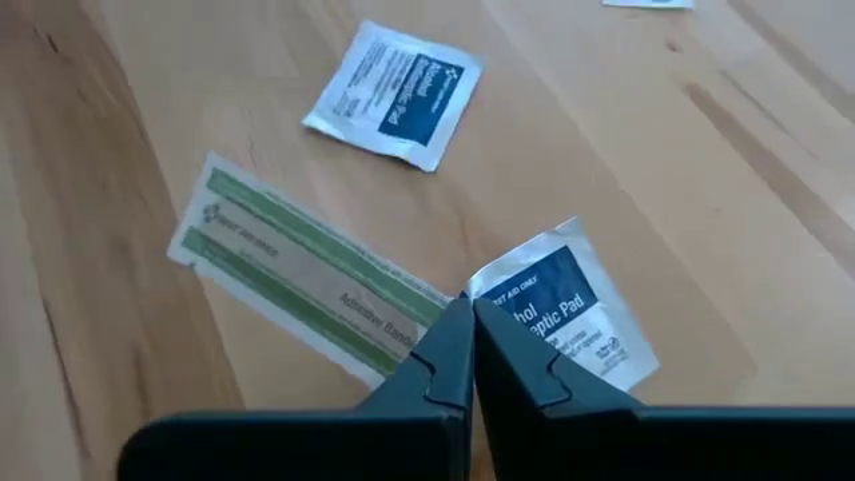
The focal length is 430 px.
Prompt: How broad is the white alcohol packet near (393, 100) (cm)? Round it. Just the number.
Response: 5

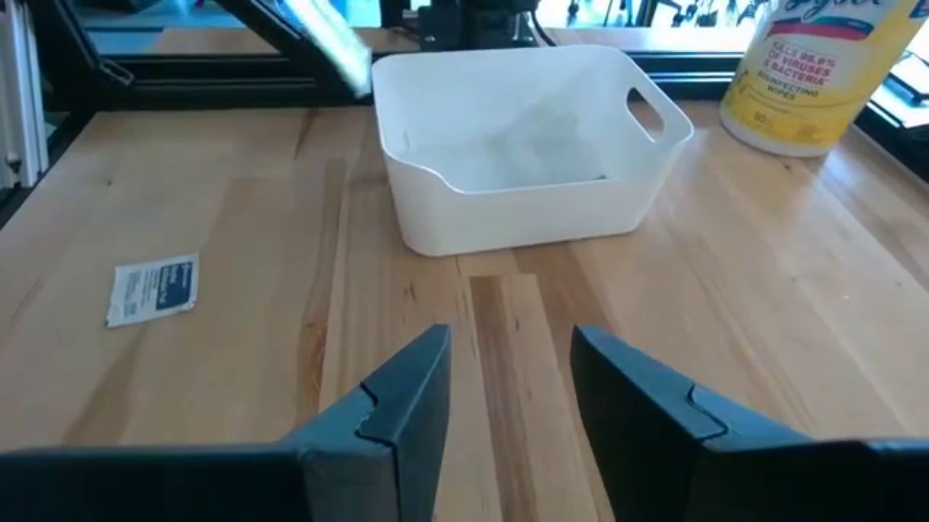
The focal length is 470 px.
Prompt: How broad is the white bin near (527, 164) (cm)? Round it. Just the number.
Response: 19

